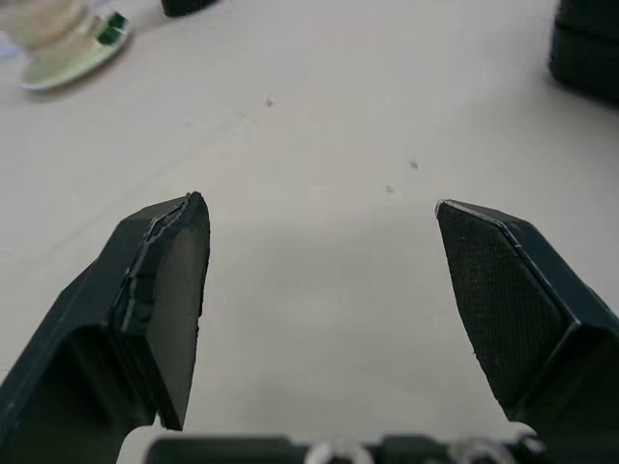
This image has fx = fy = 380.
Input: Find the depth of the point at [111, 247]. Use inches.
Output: 2.6 inches
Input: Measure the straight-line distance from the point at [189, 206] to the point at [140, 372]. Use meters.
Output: 0.036 meters
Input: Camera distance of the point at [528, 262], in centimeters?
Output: 6.5 centimeters
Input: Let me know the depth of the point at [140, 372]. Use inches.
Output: 2.3 inches
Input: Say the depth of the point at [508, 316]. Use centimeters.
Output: 6.9 centimeters
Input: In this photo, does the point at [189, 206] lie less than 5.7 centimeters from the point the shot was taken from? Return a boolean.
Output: False
